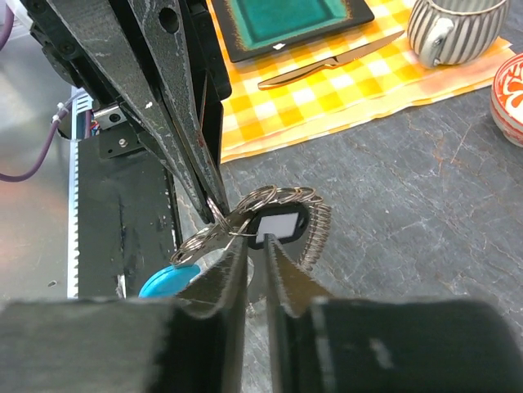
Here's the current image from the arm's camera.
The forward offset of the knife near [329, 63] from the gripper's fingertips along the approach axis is 334 mm.
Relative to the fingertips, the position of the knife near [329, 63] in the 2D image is higher.
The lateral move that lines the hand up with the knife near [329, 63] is 98 mm right.
